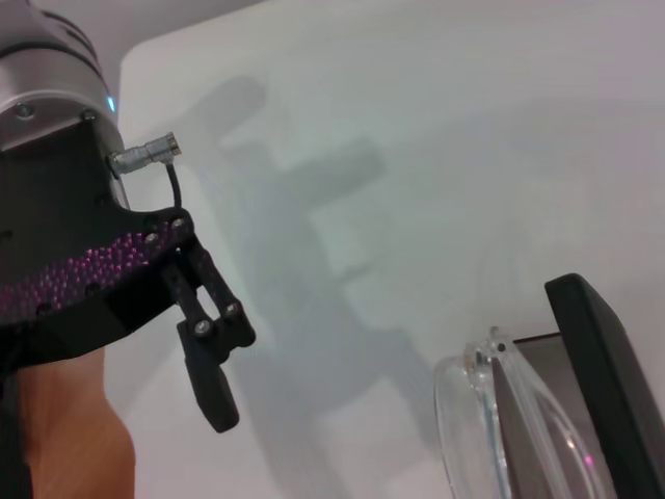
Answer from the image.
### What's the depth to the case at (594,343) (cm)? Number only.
26.8

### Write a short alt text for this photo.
A black robotic gripper casts a shadow on a white surface, near a dark case and a transparent object.

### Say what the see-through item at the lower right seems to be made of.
Clear plastic

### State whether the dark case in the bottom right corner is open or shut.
Open

